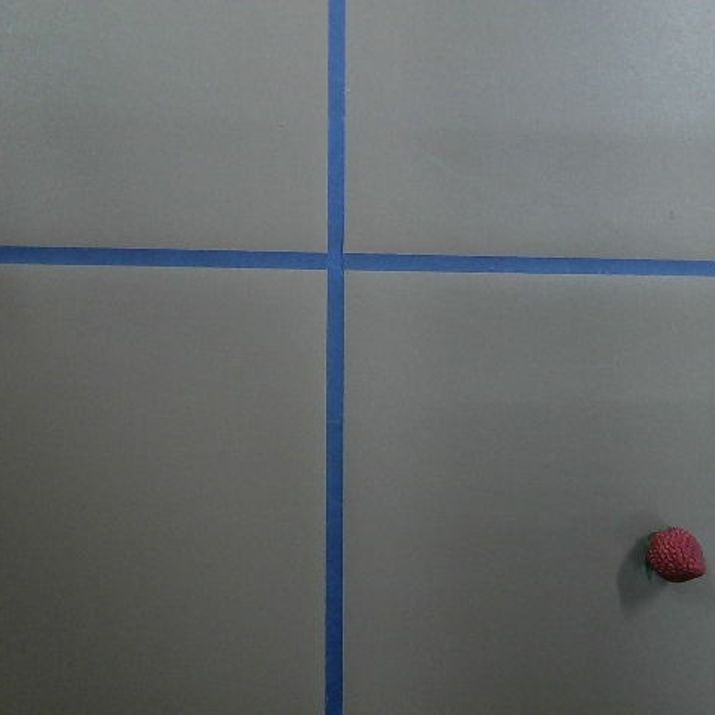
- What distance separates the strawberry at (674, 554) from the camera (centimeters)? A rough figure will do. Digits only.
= 39
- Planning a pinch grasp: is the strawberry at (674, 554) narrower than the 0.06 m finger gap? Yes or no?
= yes
